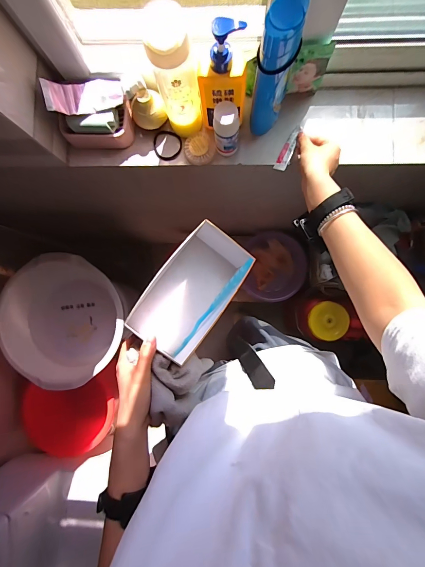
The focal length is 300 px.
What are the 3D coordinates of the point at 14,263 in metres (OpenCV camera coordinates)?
(-0.669, -0.068, 1.005)

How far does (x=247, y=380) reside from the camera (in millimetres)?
442

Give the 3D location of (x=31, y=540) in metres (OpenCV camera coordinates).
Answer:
(-0.552, 0.785, 0.909)

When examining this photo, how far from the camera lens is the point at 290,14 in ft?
1.094

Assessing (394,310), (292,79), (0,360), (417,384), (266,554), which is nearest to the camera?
(266,554)

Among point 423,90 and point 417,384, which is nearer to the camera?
point 417,384

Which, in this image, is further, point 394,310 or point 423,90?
point 423,90

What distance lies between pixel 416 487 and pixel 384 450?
0.033 metres

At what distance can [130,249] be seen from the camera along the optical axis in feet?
3.884

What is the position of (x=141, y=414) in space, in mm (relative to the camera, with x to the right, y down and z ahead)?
(-87, 162, 367)

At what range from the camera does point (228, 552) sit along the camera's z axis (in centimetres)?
22.0

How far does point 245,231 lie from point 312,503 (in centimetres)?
98.0

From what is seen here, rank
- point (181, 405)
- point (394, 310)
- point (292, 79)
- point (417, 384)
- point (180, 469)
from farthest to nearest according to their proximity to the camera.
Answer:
point (292, 79) > point (181, 405) > point (394, 310) > point (180, 469) > point (417, 384)

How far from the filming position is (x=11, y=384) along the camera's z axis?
107.4 centimetres

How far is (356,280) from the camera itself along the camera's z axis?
376 millimetres

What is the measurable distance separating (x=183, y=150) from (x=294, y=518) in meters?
0.540

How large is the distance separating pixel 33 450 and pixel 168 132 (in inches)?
47.57

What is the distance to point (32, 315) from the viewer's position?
1022 millimetres

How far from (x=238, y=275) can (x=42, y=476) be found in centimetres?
113.0

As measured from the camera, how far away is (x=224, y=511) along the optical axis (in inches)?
9.82

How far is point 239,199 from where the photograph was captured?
108.4 centimetres

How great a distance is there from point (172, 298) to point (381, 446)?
1.060 ft

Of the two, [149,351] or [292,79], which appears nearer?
[149,351]
